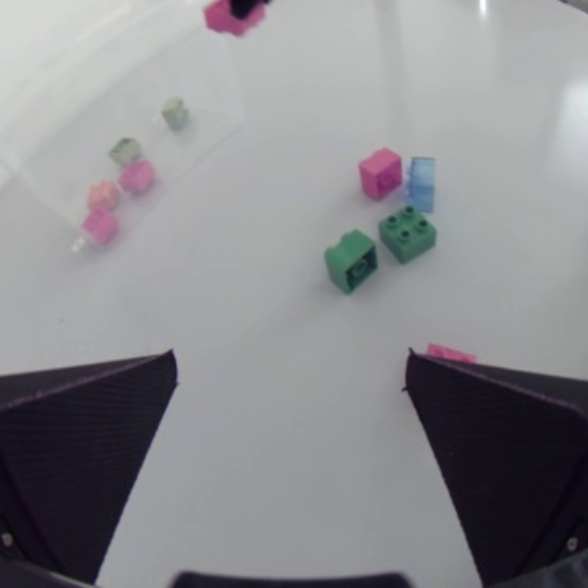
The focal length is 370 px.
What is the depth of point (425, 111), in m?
0.35
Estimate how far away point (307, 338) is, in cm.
25.1
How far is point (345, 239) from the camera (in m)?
0.25
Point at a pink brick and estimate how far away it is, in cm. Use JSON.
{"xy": [383, 165], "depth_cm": 28.1}
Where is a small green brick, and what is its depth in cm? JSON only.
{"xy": [405, 229], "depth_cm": 25.1}
